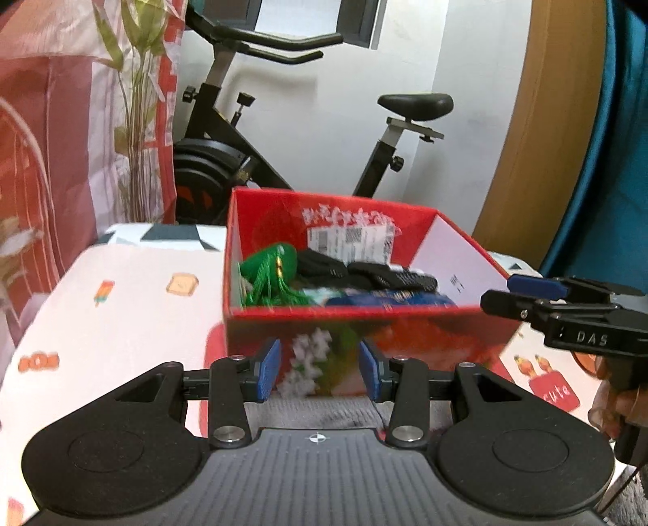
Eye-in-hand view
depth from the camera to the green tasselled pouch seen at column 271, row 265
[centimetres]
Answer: 30.5
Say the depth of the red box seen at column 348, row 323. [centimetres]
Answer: 20.7
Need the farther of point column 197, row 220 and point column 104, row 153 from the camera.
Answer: point column 197, row 220
